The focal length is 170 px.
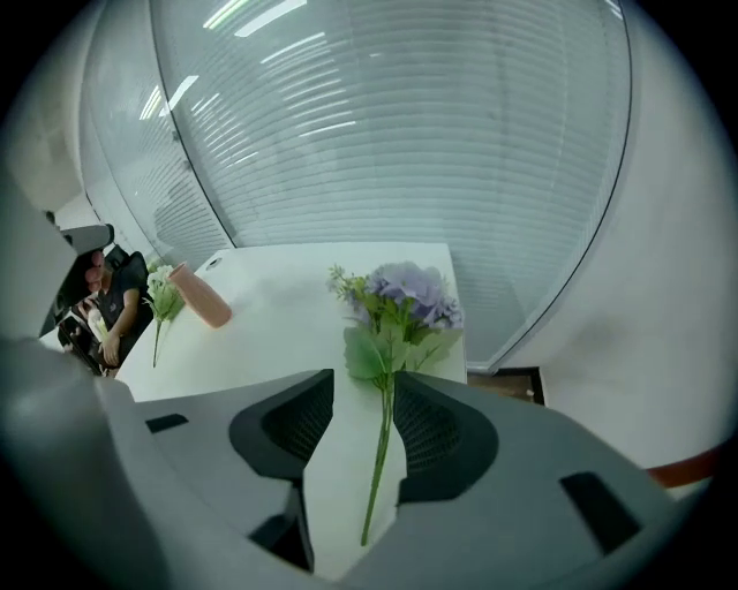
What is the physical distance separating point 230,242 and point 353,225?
481 mm

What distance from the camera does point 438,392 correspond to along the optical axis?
0.06m

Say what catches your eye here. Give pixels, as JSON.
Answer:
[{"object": "green stem", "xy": [378, 461]}]

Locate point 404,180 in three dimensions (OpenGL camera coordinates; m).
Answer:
(0.072, 0.218, -0.306)

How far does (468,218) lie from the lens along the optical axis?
1.063ft

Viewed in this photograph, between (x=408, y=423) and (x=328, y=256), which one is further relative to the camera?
(x=328, y=256)

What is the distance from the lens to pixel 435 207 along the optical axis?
0.33 meters

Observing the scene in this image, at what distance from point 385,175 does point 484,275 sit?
35.0cm

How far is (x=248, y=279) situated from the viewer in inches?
15.14

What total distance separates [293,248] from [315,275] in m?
0.17

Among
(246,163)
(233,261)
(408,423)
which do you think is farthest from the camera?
(233,261)

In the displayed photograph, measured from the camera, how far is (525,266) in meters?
0.36

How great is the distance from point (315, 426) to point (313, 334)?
0.19m

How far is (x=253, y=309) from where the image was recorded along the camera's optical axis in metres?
0.31

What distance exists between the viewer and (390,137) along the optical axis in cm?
25.2

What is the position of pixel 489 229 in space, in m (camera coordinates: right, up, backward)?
(0.269, 0.135, -0.326)

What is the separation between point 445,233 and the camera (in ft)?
1.19

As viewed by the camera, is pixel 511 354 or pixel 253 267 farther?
pixel 511 354
